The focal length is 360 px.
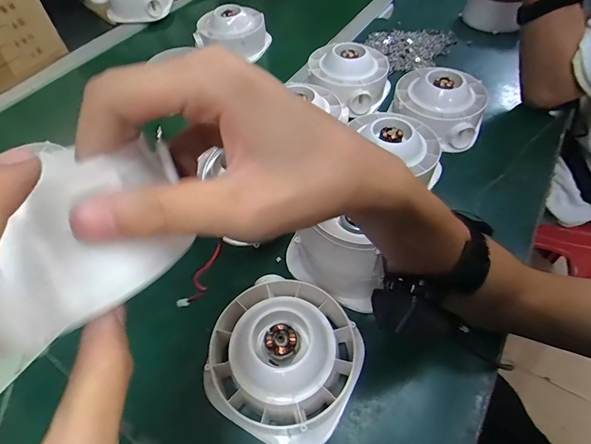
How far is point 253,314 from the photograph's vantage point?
338 millimetres

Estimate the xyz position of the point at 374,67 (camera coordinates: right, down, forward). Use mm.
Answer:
(124, -243, 569)

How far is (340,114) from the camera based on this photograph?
0.521 meters

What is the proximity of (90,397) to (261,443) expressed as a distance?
0.244 m

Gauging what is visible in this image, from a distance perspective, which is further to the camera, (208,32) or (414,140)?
(208,32)

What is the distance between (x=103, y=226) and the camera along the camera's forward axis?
124 millimetres

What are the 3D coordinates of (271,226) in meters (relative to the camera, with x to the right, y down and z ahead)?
(-0.009, 0.002, 0.140)

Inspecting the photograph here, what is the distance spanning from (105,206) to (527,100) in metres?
0.640

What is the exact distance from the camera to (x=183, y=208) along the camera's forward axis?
0.422 feet

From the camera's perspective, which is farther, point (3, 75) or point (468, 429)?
point (3, 75)

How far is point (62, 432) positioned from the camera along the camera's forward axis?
0.108m

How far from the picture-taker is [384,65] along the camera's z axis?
0.580 meters

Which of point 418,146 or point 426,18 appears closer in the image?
point 418,146

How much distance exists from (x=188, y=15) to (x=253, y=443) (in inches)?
38.46

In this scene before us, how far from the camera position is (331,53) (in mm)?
568

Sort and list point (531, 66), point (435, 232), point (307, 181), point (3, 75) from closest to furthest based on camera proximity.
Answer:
point (307, 181) < point (435, 232) < point (531, 66) < point (3, 75)

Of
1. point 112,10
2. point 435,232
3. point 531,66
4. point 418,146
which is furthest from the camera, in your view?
point 112,10

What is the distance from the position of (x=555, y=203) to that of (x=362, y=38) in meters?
0.495

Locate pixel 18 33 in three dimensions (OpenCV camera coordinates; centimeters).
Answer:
(-48.5, -33.0, 63.1)

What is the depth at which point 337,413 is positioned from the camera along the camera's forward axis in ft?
1.073

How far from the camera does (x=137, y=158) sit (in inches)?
6.02

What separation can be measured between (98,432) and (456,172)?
1.662 feet

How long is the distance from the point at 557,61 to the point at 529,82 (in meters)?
0.070
